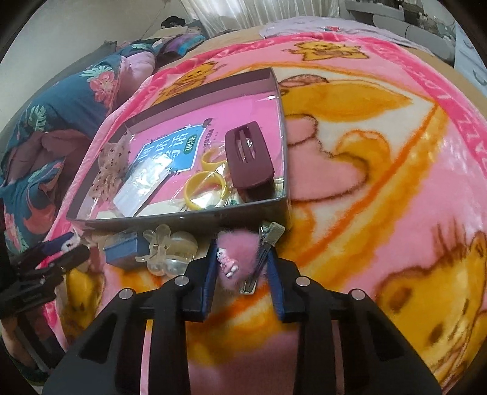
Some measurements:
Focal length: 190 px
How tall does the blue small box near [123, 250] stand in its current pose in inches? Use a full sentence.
In this pose, the height of the blue small box near [123, 250] is 1.1 in.
